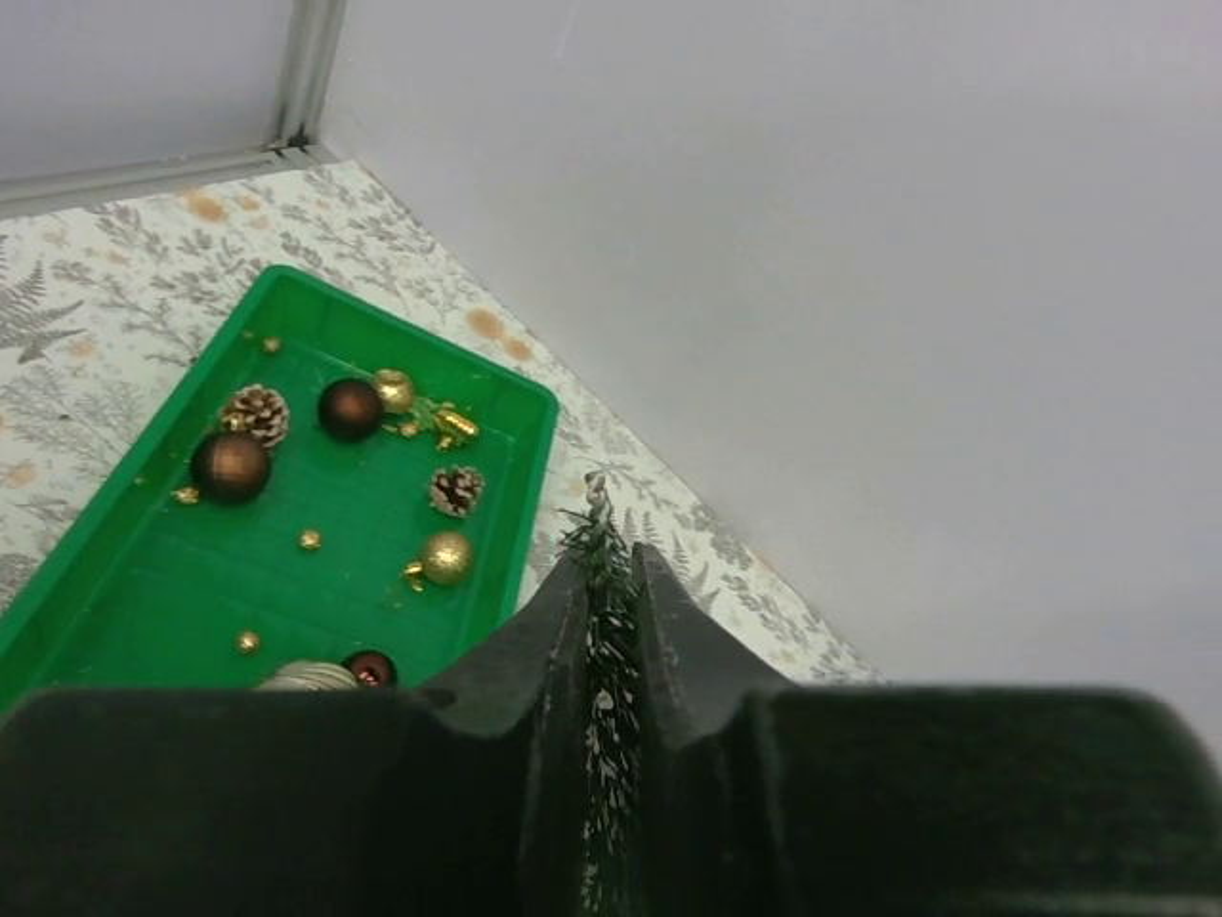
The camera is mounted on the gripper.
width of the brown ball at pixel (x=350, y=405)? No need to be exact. 0.05 meters
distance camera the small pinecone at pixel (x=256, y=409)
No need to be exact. 0.50 meters
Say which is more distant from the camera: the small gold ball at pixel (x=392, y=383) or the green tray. The small gold ball
